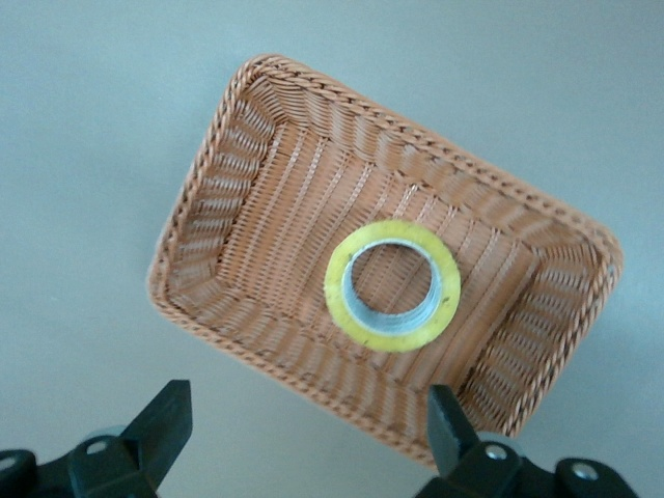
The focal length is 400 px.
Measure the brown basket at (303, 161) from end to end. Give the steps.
Actual size ≈ 34.1 cm
Edge pixels: (191, 169), (561, 370)
Apparent size = √((561 - 191)² + (370 - 169)²) = 421 px
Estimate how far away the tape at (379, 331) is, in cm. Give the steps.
Actual size ≈ 11.2 cm
Edge pixels: (324, 285), (460, 285)
Apparent size = 460 - 324 = 136 px
Distance = focal length × actual size / apparent size = 400 × 11.2 / 136 = 32.9 cm
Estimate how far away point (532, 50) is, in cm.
34.7
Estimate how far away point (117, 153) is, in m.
0.405
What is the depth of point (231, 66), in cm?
37.9
